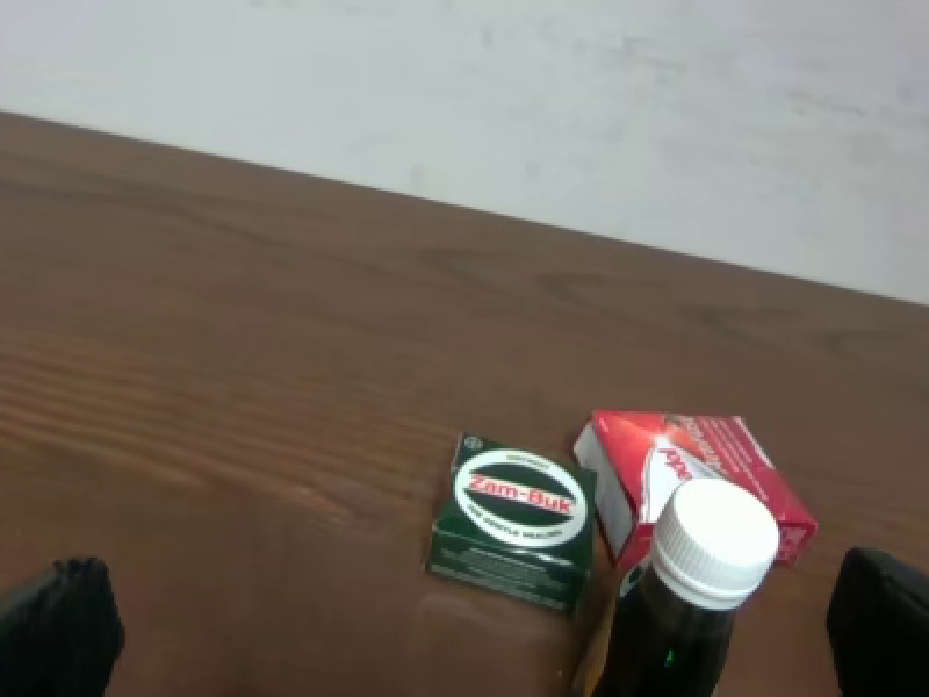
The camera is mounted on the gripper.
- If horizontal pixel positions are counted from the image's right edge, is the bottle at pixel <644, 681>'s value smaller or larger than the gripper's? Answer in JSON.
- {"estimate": "smaller"}
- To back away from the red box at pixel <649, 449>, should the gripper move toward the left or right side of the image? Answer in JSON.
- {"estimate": "left"}
